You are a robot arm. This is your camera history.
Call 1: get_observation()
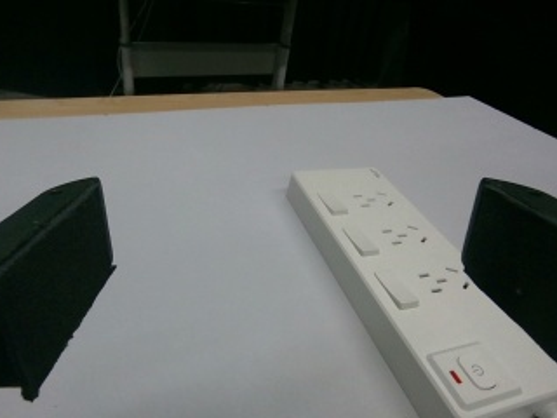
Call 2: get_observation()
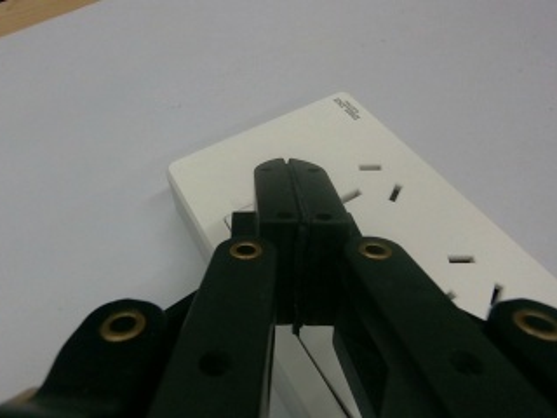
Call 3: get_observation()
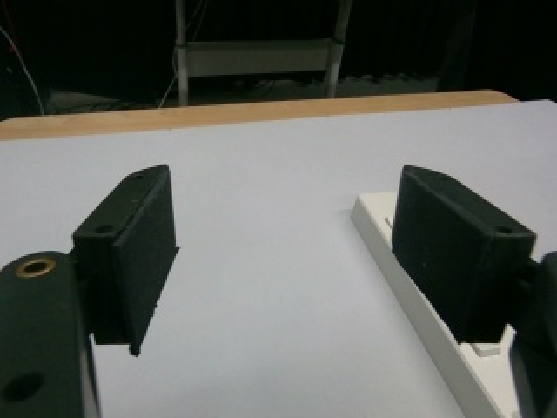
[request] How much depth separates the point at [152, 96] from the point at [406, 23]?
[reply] 15.6 inches
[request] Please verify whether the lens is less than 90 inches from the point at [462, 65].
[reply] Yes
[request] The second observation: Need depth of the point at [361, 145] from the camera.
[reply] 5.9 inches
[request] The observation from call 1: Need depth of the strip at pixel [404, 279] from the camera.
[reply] 9.5 inches
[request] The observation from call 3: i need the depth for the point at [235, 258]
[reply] 11.1 inches
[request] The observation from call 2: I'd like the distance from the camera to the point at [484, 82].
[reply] 8.5 inches
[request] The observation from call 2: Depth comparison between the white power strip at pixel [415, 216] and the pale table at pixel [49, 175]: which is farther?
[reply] The pale table
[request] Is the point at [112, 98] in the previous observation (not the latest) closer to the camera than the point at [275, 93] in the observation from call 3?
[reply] Yes
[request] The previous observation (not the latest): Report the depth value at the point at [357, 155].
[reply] 5.8 inches
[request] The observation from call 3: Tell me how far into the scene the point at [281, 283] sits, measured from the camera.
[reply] 10.5 inches
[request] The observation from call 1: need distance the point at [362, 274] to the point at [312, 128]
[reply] 11.0 inches
